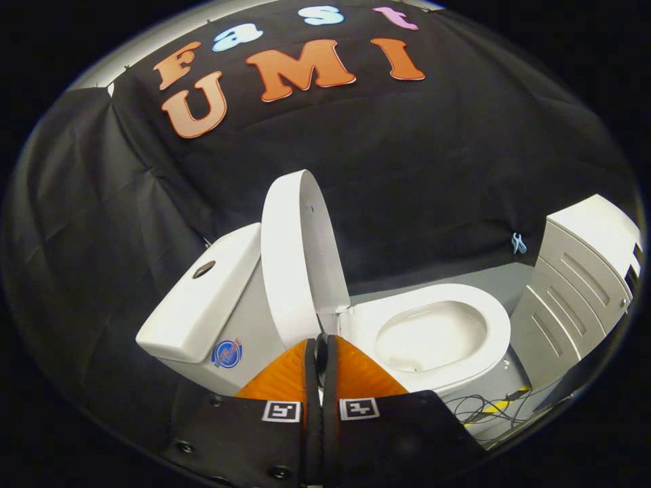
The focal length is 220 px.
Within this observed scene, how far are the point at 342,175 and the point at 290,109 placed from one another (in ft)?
1.29

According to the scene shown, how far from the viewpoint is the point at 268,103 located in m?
0.71

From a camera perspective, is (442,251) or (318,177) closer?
(318,177)

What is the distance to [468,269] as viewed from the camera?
1.16 meters

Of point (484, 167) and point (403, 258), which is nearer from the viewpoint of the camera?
point (484, 167)

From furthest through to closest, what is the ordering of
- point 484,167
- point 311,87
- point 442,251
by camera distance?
1. point 442,251
2. point 484,167
3. point 311,87

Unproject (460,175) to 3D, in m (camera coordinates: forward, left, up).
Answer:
(0.853, -0.626, 0.370)

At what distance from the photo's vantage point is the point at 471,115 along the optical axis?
68.5 centimetres

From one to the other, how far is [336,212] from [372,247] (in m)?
0.29

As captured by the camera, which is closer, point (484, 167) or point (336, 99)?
point (336, 99)

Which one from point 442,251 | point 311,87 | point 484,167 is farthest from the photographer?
point 442,251

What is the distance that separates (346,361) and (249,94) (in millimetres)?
1026

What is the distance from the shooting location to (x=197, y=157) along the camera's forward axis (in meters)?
0.84

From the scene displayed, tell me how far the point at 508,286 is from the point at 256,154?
4.989 ft

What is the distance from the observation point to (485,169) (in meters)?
0.81

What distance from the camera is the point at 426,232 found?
40.94 inches

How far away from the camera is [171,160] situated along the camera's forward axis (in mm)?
841

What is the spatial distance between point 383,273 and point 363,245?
10.03 inches

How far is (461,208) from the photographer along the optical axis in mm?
944

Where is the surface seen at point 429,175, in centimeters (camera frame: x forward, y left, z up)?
(87.0, -46.3, 35.5)

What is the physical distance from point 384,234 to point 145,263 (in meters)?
1.12

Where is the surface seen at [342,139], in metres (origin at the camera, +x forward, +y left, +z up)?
(0.804, -0.069, 0.486)

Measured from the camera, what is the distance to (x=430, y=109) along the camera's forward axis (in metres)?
0.70
